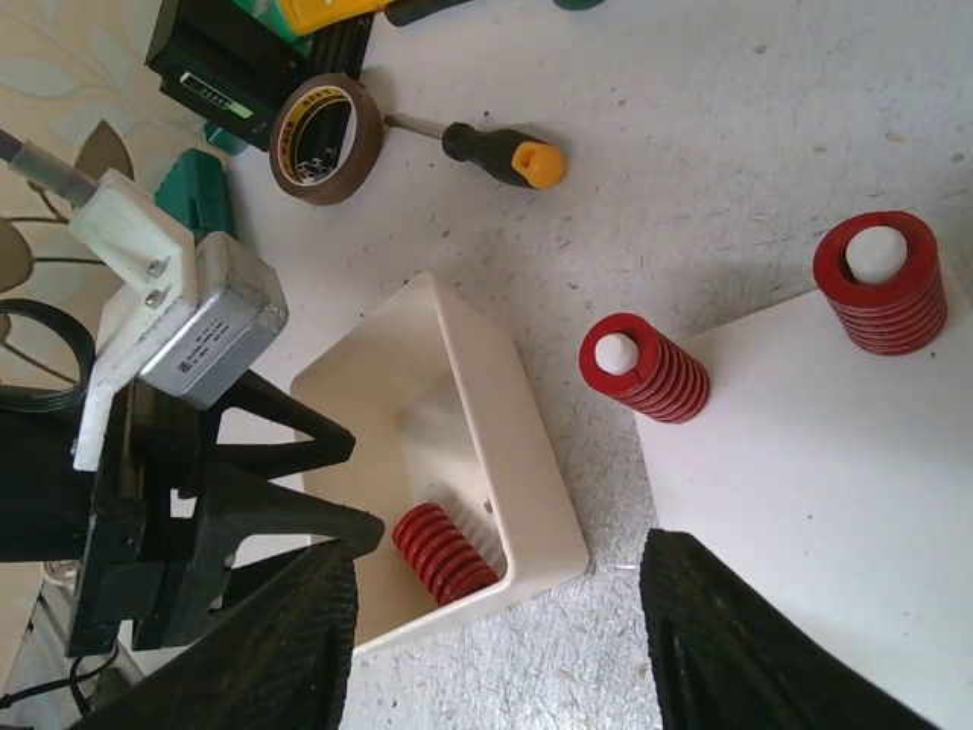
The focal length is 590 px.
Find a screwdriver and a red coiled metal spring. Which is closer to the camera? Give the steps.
Screwdriver: pixel (522, 160), depth ≈ 31.6 cm
Red coiled metal spring: pixel (447, 563), depth ≈ 27.7 cm
Compare the depths: 27.7 < 31.6
Closer: red coiled metal spring
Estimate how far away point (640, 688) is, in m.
0.235
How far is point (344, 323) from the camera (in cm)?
42.2
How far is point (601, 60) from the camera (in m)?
0.336
